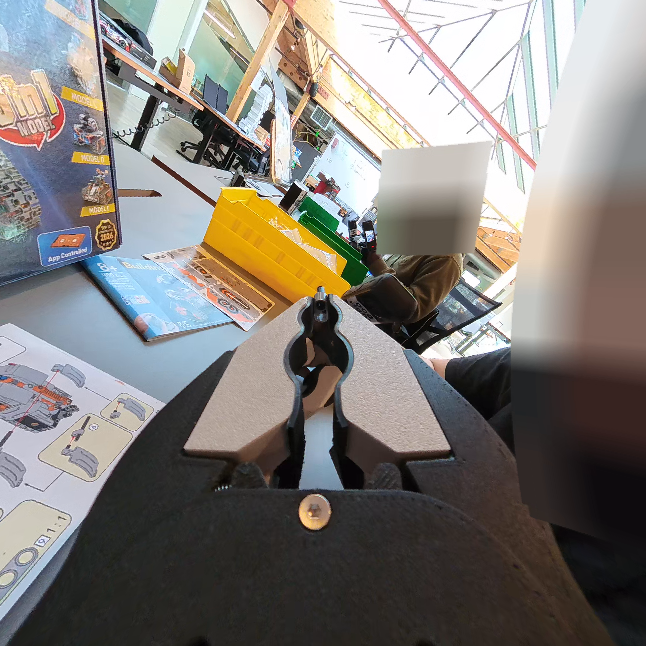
<question>Does the camera see the blue booklet near (157, 297) from a shorter distance than the person near (426, 279)?
[1] Yes
[2] No</question>
<answer>[1]</answer>
<question>How far from the camera would you say the kit box near (52, 140) is?
[1] 20.1 centimeters
[2] 10.0 centimeters
[3] 4.9 centimeters</question>
<answer>[1]</answer>
<question>How far does the surface at (301, 310) lie from the point of view of this shot?
[1] 25.6 centimeters
[2] 11.9 centimeters</question>
<answer>[2]</answer>
<question>What depth does the camera see the surface at (322, 38) at?
[1] 492.4 centimeters
[2] 259.9 centimeters</question>
<answer>[1]</answer>
<question>Which one is more in the foreground, the surface at (284, 426) or the surface at (21, 240)?
[1] the surface at (284, 426)
[2] the surface at (21, 240)</question>
<answer>[1]</answer>
